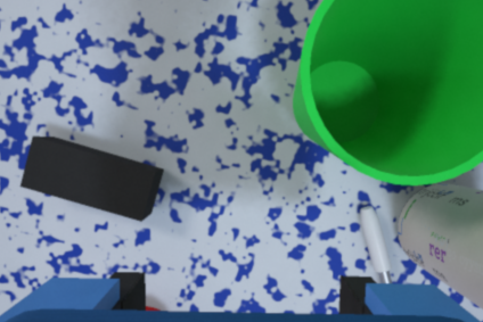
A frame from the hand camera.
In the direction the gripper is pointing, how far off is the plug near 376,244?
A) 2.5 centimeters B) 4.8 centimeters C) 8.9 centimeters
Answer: C
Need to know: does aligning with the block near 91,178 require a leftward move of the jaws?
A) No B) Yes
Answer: B
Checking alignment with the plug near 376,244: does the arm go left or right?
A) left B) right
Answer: B
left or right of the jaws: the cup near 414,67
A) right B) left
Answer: A
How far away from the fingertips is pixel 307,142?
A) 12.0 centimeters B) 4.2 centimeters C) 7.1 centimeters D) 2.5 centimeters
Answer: A
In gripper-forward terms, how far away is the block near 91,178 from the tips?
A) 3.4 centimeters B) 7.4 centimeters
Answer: B
